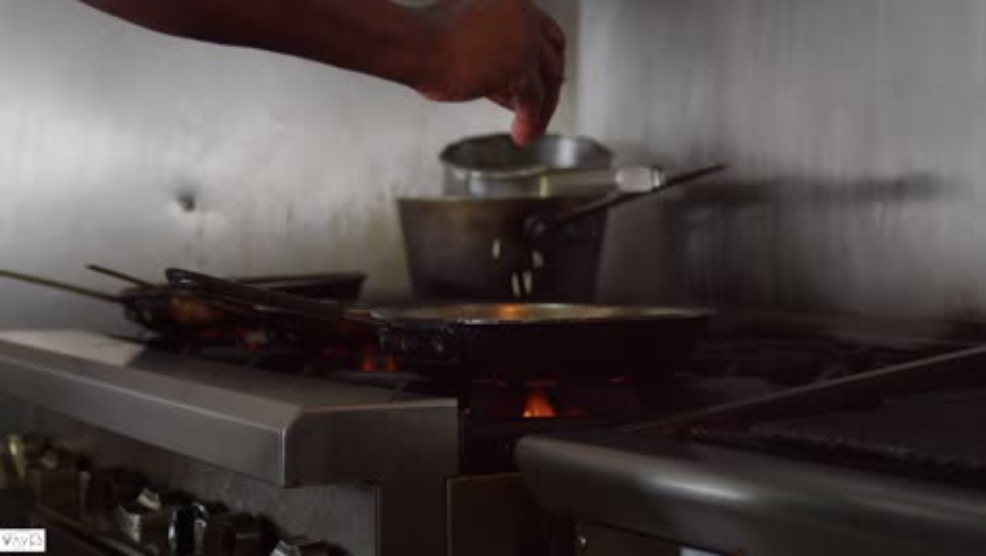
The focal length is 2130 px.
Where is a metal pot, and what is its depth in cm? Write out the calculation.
Location: (513, 245)
Edge pixels: (407, 257), (719, 169)
Size in pixels = sqrt((719 - 407)**2 + (257 - 169)**2) = 324 px
Actual size ~ 30.9 cm
Depth = focal length * actual size / size in pixels = 2130 * 30.9 / 324 = 203.1 cm
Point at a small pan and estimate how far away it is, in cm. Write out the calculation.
Location: (496, 333)
Edge pixels: (171, 283), (689, 350)
Size in pixels = sqrt((689 - 171)**2 + (350 - 283)**2) = 522 px
Actual size ~ 37.4 cm
Depth = focal length * actual size / size in pixels = 2130 * 37.4 / 522 = 152.6 cm
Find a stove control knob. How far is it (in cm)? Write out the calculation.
Location: (55, 481)
Edge pixels: (47, 449), (68, 514)
Size in pixels = sqrt((68 - 47)**2 + (514 - 449)**2) = 68 px
Actual size ~ 5.8 cm
Depth = focal length * actual size / size in pixels = 2130 * 5.8 / 68 = 181.7 cm
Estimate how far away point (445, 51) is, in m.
1.50
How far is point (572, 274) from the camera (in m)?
2.06
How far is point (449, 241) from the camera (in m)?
2.04
